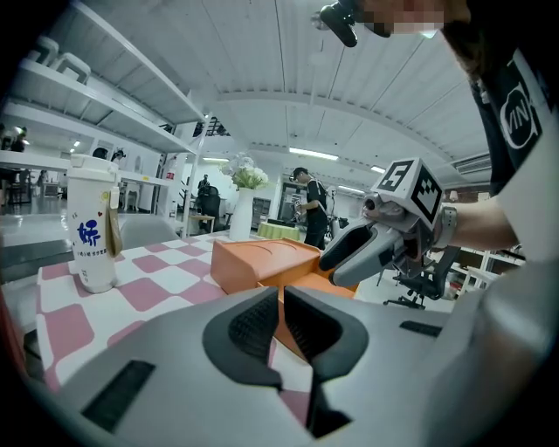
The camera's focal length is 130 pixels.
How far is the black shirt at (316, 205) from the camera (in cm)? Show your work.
Physical size ≈ 65.3 cm
Edge pixels: (315, 180), (317, 228)
Size in pixels = √((317 - 315)² + (228 - 180)²) = 48 px
Depth = focal length · physical size / size in pixels = 130 · 65.3 / 48 = 176.9 cm
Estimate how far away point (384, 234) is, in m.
0.13
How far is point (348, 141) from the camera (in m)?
2.65
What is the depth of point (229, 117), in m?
2.36
